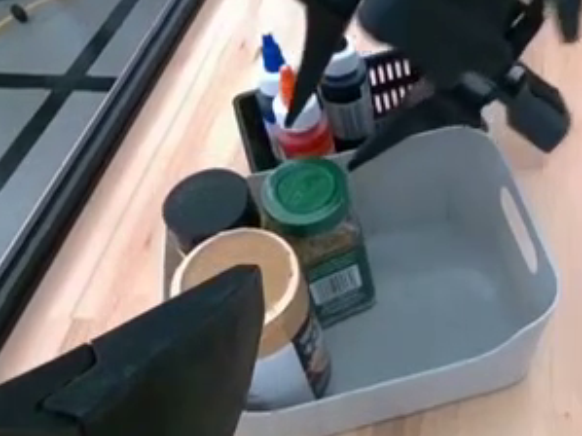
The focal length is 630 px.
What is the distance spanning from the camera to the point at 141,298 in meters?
0.44

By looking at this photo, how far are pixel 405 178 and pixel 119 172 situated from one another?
0.798 feet

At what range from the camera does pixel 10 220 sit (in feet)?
5.78

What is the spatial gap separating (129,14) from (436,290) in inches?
84.02

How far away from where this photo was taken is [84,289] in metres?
0.46

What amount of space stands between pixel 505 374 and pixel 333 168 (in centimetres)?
14.2

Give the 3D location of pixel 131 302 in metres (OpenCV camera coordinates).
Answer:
(-0.101, 0.055, 0.441)

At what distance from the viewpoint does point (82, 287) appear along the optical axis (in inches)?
18.06

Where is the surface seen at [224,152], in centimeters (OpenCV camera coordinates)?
(-4.9, -5.2, 51.3)

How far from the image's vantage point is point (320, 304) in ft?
1.21

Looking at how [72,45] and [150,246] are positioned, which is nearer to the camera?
[150,246]

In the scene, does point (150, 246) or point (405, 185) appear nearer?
point (405, 185)

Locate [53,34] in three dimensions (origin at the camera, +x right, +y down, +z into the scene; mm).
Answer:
(-789, -629, 2287)

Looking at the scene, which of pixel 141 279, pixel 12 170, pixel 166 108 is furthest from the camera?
pixel 12 170

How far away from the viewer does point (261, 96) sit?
405 millimetres

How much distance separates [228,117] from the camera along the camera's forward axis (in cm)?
53.9

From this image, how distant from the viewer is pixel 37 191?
180.7 centimetres

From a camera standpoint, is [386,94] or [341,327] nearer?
[341,327]

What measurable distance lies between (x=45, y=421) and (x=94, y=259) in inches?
16.63

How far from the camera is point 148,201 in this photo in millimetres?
497

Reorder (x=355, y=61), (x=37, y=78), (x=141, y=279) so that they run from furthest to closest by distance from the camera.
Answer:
(x=37, y=78) > (x=141, y=279) > (x=355, y=61)

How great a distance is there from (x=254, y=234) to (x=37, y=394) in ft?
0.76

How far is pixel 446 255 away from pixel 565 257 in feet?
0.25
